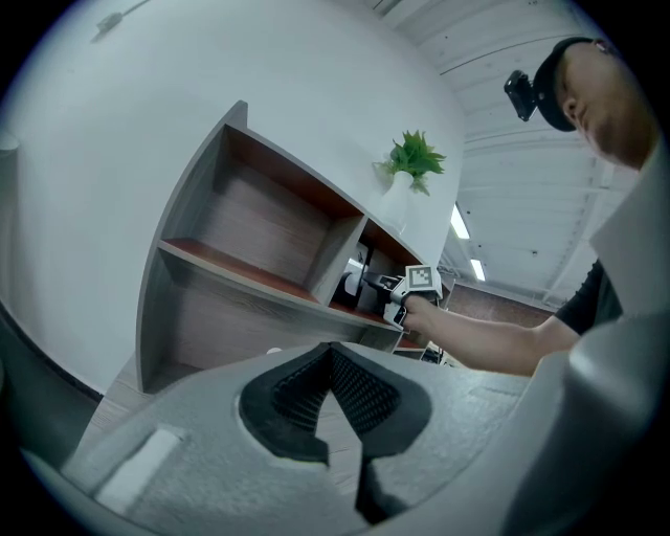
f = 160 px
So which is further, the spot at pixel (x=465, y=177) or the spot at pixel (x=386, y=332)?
the spot at pixel (x=465, y=177)
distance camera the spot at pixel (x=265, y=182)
327 mm
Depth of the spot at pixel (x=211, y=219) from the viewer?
288 mm
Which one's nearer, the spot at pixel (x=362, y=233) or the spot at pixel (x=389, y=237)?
the spot at pixel (x=389, y=237)
